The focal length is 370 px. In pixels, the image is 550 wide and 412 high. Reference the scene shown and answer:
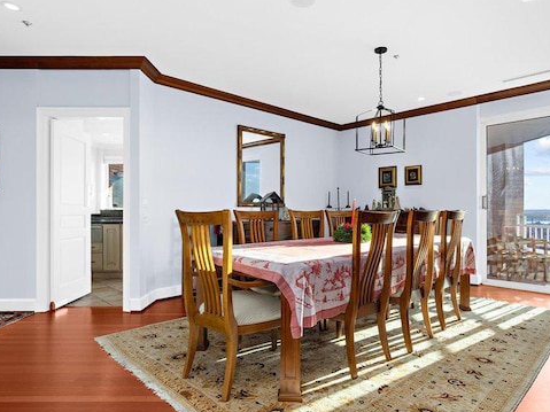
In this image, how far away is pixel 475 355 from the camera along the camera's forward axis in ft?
7.96

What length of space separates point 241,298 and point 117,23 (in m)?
2.45

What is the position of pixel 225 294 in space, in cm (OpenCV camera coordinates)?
(-25, 45, 189)

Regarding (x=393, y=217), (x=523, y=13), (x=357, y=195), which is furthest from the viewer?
(x=357, y=195)

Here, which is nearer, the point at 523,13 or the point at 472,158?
the point at 523,13

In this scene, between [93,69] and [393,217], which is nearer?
[393,217]

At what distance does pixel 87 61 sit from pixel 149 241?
6.23 ft

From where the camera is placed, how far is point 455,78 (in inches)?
163

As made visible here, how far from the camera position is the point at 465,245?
3.43 m

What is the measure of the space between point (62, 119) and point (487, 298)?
16.6 feet

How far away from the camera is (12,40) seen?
344 cm

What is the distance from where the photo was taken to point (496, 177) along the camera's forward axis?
15.5ft

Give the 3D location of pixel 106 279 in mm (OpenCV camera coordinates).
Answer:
(-2525, 1112, 5701)

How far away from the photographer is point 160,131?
4251mm

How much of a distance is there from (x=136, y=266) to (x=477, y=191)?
427cm

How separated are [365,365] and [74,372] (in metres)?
1.81

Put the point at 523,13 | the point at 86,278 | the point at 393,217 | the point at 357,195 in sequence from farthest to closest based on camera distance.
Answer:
the point at 357,195, the point at 86,278, the point at 523,13, the point at 393,217

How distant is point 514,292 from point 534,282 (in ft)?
1.07

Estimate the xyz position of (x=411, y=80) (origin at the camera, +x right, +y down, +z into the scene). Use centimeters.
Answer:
(160, -146, 424)

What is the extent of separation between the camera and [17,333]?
3.12m

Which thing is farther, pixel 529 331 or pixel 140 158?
pixel 140 158

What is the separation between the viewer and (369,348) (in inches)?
103

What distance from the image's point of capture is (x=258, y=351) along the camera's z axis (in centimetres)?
259
